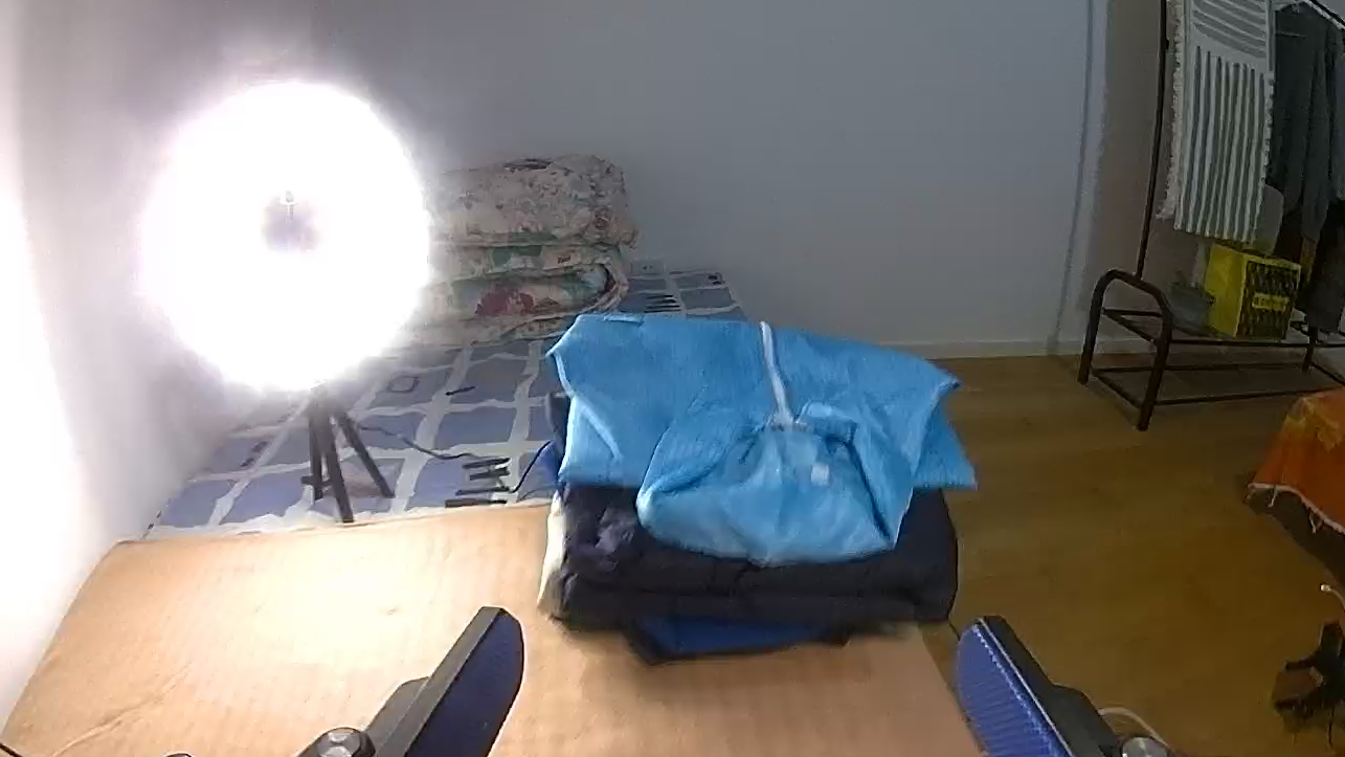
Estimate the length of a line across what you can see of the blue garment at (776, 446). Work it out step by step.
Physical size ≈ 31.2 cm
Edge pixels: (569, 420), (971, 471)
Size in pixels = √((971 - 569)² + (471 - 420)²) = 405 px
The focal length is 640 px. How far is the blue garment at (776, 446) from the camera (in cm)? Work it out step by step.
Distance from the camera = focal length · physical size / size in pixels = 640 · 31.2 / 405 = 49.3 cm
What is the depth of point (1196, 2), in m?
1.055
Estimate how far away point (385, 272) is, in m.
0.678
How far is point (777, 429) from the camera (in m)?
0.472
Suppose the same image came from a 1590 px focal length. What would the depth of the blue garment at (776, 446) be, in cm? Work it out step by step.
Distance from the camera = focal length · physical size / size in pixels = 1590 · 31.2 / 405 = 122.5 cm
